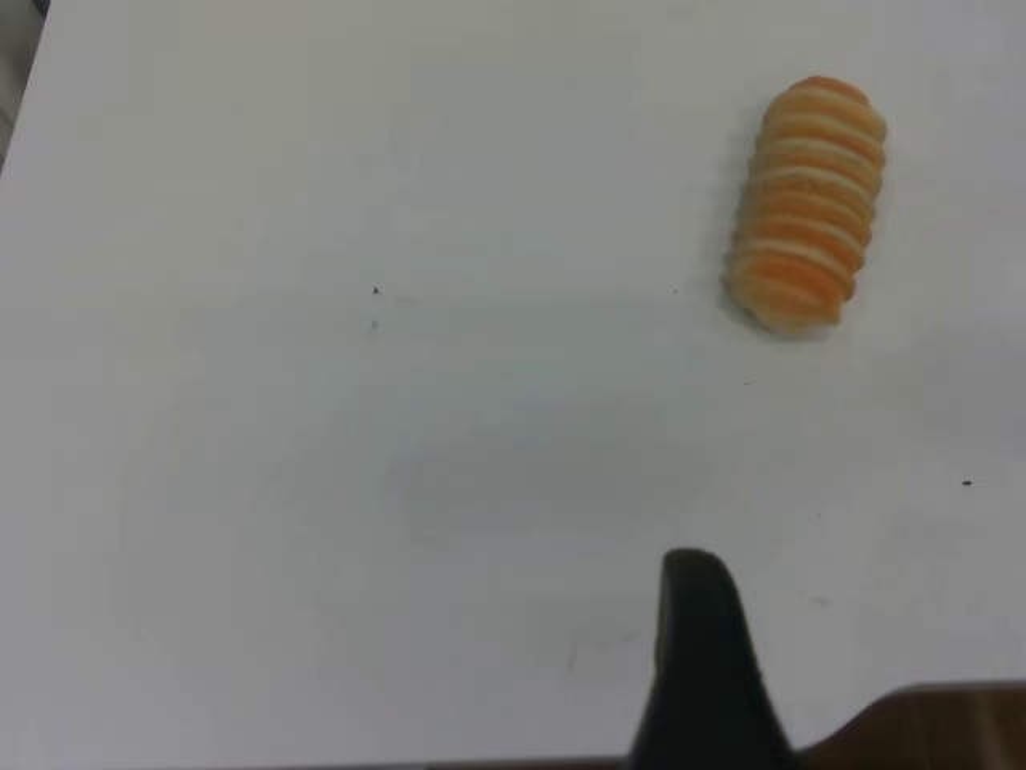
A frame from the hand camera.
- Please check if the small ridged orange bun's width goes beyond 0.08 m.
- no
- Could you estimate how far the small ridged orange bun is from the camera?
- approximately 0.479 m
